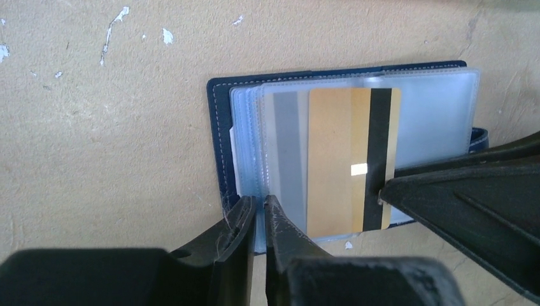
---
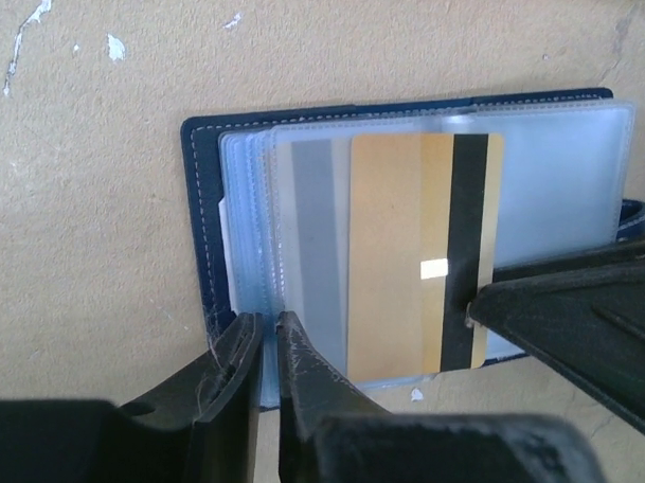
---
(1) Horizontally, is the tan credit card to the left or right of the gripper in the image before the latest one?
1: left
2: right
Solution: 2: right
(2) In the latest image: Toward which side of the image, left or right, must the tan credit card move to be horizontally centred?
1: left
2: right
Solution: 1: left
